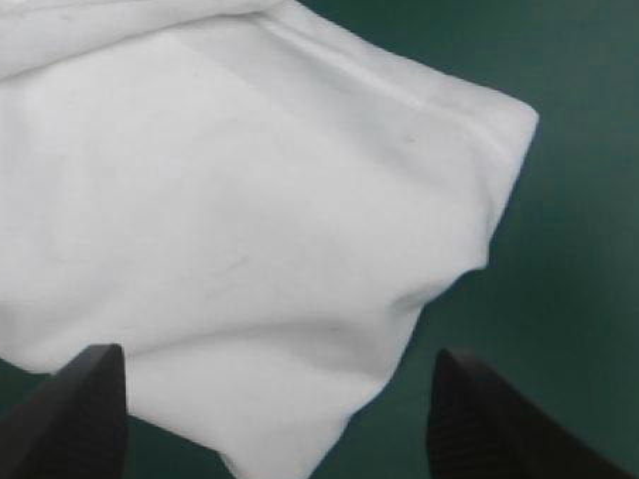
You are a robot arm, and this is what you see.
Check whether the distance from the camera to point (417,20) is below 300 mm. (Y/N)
Y.

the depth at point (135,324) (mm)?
~258 mm.

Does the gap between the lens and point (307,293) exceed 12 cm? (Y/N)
Y.

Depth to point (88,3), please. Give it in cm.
~25.1 cm.

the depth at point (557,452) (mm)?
~89 mm.

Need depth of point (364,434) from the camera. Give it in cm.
~24.5 cm.

